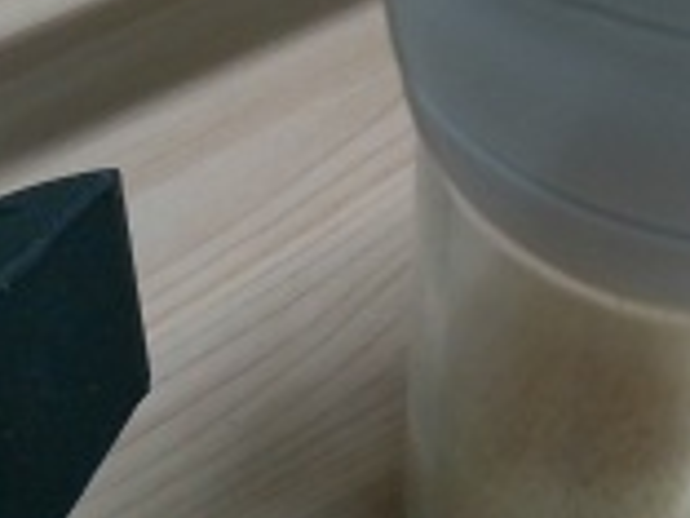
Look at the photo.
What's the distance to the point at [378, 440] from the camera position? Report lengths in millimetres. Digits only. 172
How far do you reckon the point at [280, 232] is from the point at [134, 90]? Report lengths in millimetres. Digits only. 53
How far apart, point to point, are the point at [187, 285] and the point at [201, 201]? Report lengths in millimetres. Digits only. 21
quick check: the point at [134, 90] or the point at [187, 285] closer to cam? point at [187, 285]
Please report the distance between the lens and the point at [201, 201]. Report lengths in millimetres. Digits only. 206
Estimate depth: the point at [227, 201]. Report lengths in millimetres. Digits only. 205
